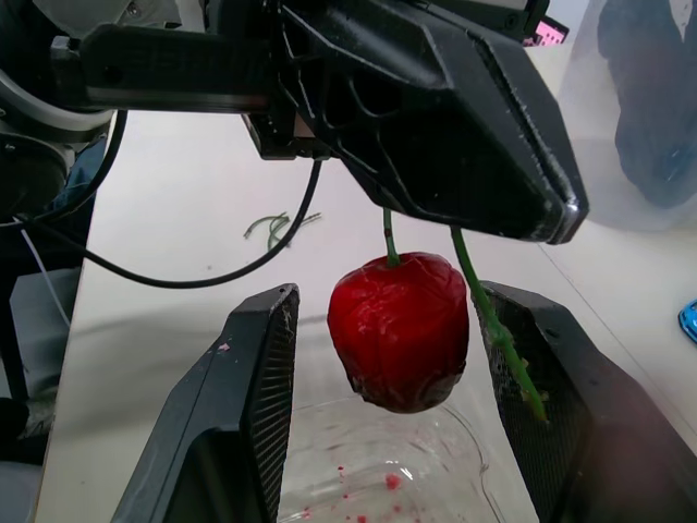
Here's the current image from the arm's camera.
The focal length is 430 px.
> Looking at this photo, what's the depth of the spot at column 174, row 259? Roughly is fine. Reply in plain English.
Roughly 0.36 m.
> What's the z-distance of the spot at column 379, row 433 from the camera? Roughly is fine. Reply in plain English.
Close to 0.26 m.
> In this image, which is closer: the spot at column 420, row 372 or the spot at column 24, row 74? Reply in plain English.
The spot at column 420, row 372 is nearer the lens.
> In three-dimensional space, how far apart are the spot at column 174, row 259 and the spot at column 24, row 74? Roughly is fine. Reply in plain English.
Straight line: 0.19 m.
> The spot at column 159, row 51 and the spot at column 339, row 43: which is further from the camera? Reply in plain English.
The farther one is the spot at column 159, row 51.
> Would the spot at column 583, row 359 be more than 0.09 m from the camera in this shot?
No
